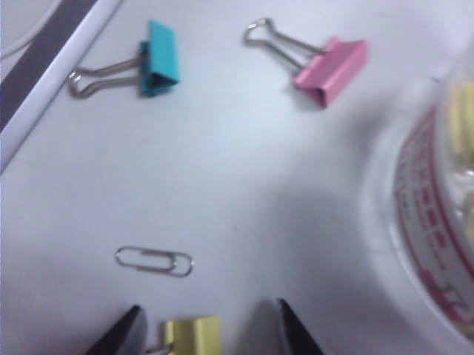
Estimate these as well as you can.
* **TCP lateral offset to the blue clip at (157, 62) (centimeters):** 2.4 to the left
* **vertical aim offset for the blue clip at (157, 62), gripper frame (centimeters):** 5.6 up
